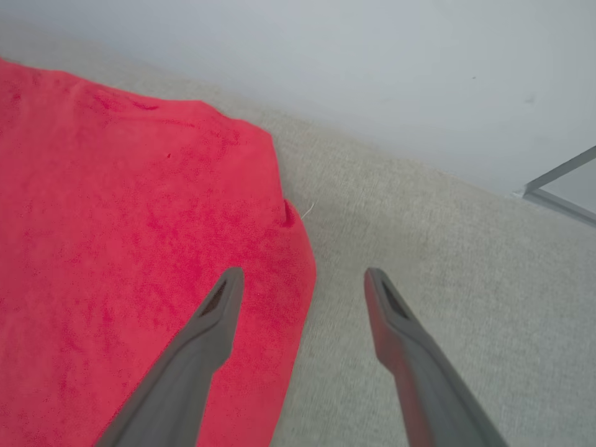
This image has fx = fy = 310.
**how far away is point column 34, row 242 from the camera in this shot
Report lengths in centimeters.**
19.3

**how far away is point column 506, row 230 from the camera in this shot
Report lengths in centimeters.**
24.0

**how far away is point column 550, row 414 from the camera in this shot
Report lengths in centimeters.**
20.0

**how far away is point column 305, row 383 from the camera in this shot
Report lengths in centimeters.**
18.5

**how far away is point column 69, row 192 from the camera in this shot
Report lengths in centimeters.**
20.6

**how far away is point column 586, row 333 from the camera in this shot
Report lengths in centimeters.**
22.2

